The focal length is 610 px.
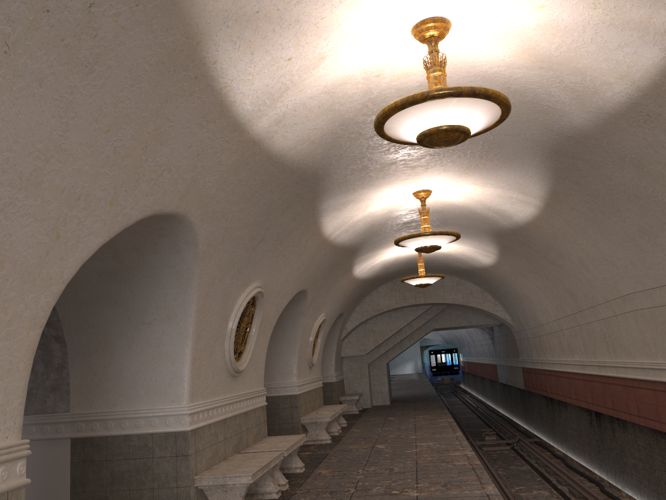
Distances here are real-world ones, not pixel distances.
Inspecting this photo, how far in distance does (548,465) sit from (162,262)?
33.9ft

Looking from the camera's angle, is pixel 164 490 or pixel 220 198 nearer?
pixel 220 198

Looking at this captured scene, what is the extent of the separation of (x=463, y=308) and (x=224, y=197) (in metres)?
16.3

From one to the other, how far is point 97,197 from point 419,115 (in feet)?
7.34

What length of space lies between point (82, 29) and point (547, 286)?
1095cm

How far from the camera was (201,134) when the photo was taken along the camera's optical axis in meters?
4.57

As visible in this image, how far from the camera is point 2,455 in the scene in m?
3.41

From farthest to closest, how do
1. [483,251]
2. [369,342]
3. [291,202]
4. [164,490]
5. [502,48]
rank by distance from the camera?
[369,342] > [483,251] > [291,202] > [164,490] > [502,48]

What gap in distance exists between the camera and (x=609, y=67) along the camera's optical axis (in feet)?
15.9

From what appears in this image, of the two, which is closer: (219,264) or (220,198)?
(220,198)

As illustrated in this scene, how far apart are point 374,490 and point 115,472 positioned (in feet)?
9.88

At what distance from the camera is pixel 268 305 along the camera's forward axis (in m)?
9.06

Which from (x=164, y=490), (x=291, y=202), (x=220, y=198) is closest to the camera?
(x=220, y=198)

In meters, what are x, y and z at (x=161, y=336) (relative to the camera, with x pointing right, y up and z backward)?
(-1.78, -0.90, -6.34)

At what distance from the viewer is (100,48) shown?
318 cm

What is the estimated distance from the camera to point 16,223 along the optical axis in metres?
3.30

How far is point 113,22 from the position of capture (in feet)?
10.2

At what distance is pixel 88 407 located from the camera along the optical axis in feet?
21.0

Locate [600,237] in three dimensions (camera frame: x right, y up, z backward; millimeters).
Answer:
(3609, 172, -8234)

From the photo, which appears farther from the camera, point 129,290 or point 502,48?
point 129,290

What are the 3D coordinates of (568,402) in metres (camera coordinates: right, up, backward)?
(5.14, -3.31, -13.31)

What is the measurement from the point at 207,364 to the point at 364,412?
12.2 m

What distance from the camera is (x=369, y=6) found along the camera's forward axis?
4.24m
